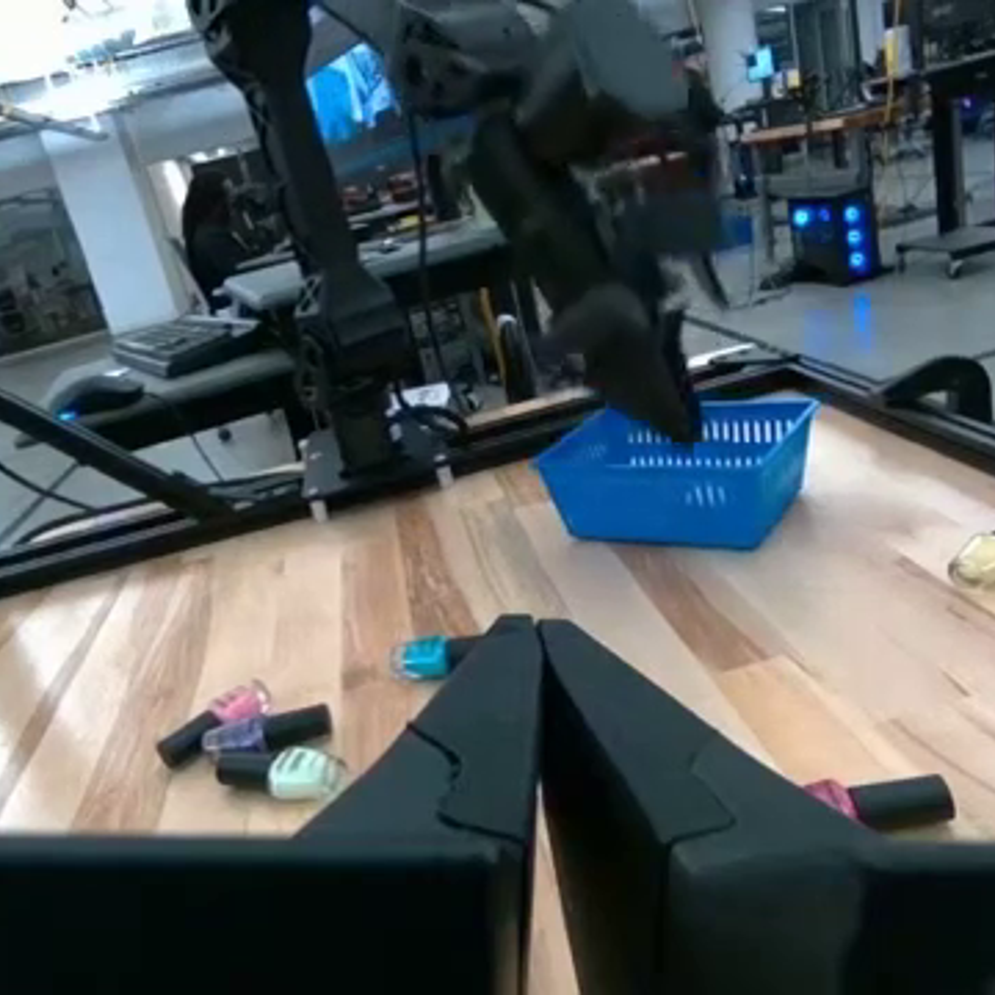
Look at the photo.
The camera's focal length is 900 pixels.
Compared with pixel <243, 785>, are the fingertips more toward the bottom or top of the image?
top
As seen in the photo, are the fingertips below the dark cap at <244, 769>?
no
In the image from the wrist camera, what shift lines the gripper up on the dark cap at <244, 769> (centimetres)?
10.8 cm to the left / 20.6 cm down
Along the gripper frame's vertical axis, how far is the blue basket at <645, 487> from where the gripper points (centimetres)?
12.4 cm down
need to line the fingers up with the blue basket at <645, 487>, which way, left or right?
right
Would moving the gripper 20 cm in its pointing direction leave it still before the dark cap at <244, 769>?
yes
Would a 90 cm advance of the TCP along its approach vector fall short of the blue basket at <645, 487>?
no
